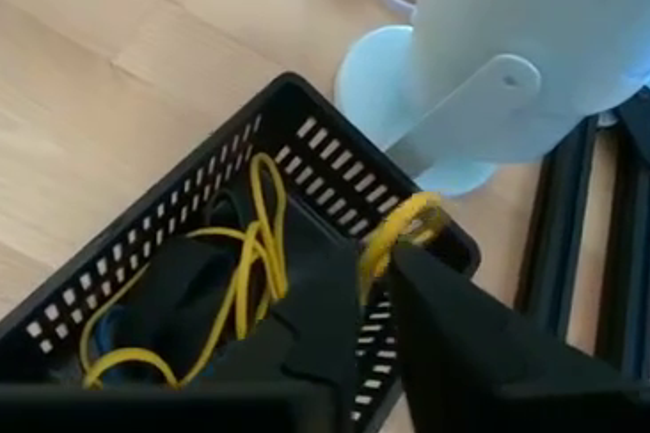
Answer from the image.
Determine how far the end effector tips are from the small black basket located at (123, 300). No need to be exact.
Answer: ~14 cm.
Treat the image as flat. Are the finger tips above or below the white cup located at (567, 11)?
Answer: Below.
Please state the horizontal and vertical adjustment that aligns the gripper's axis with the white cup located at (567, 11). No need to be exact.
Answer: Right 6 cm / up 4 cm.
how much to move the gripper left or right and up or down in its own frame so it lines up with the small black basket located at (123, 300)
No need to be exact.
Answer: Left 9 cm / down 7 cm.
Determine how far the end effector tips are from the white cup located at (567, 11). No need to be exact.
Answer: ~11 cm.
